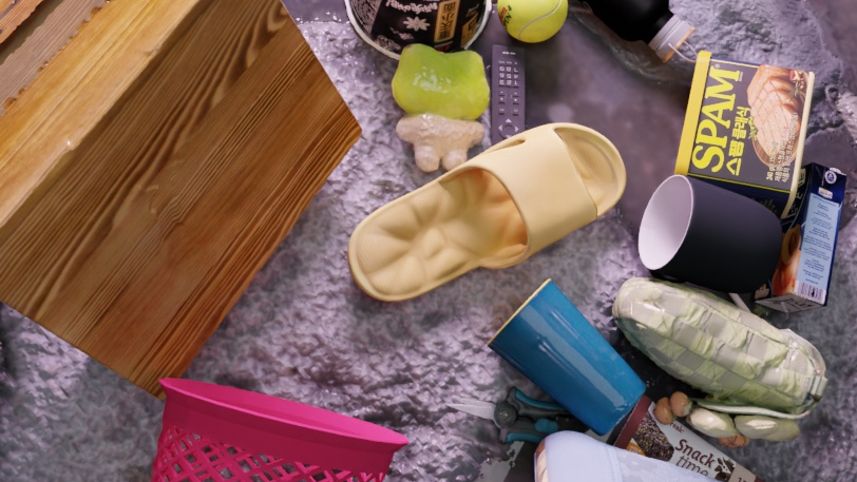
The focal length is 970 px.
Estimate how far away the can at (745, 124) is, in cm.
88.3
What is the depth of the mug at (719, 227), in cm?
84.0
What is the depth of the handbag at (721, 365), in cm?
82.3
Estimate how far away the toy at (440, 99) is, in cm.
86.5
